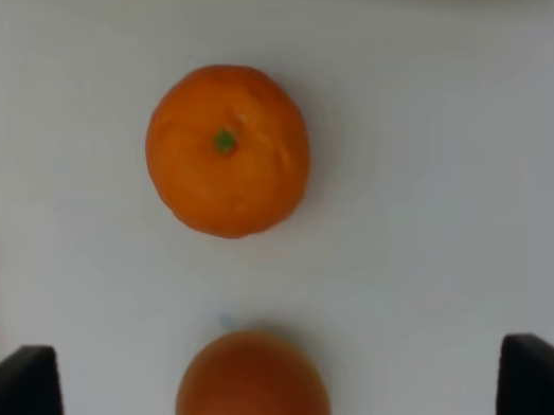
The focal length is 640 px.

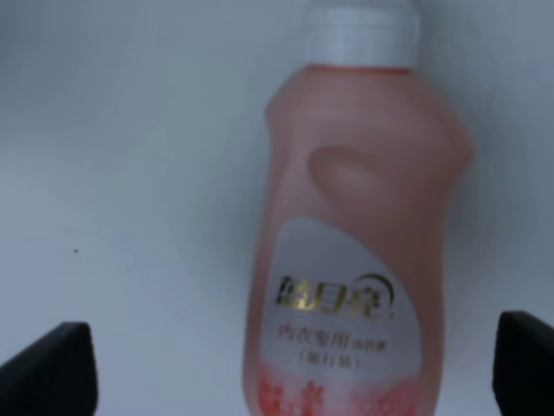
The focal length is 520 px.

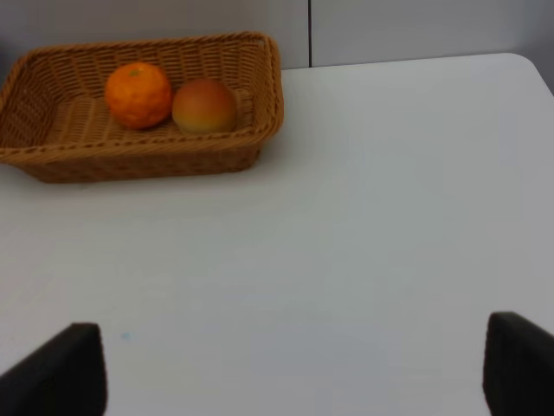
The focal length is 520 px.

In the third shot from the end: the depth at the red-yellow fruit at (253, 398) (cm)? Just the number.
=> 25.8
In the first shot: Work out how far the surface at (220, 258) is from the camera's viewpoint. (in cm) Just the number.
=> 31.5
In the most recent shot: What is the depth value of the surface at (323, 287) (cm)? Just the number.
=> 44.9
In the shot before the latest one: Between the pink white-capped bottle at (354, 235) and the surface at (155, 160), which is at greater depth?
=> surface at (155, 160)
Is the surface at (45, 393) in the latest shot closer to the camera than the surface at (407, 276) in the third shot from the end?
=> Yes.
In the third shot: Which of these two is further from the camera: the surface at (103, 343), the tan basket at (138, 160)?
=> tan basket at (138, 160)
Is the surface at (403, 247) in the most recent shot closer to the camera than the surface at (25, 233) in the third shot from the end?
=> No.
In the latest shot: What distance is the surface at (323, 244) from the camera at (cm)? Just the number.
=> 48.1
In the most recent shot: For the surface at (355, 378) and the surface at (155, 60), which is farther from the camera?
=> surface at (155, 60)
